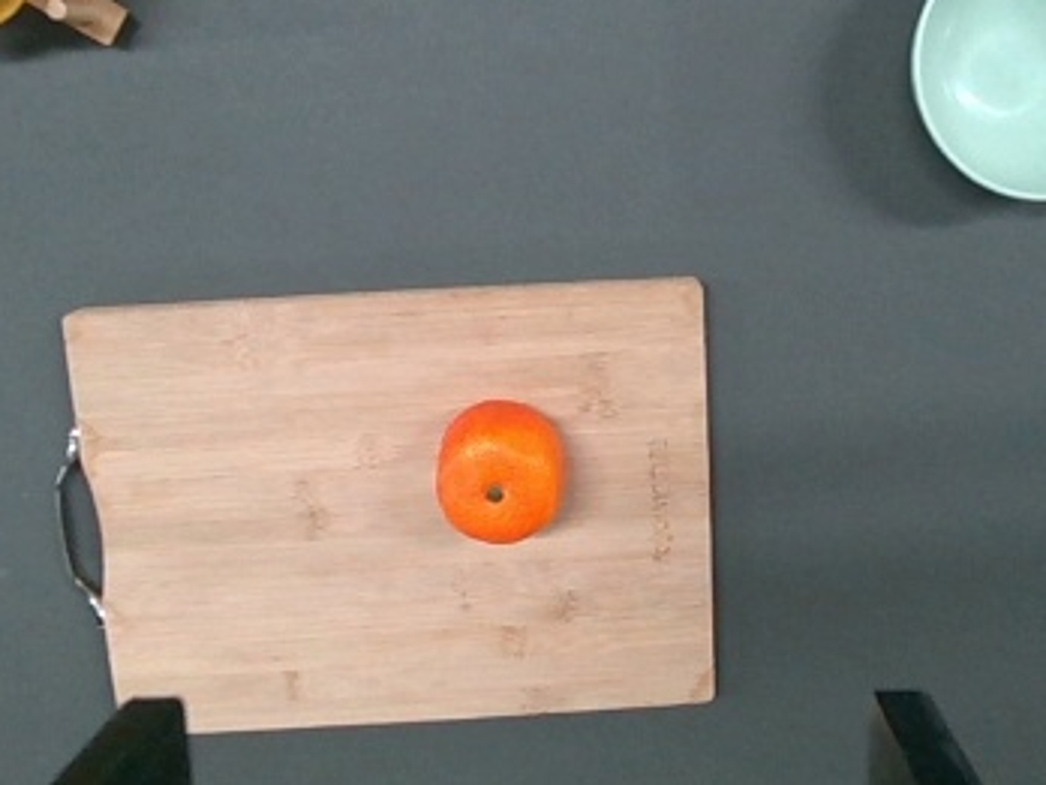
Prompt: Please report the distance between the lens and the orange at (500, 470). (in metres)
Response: 0.557

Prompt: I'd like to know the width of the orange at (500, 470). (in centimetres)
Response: 6.3

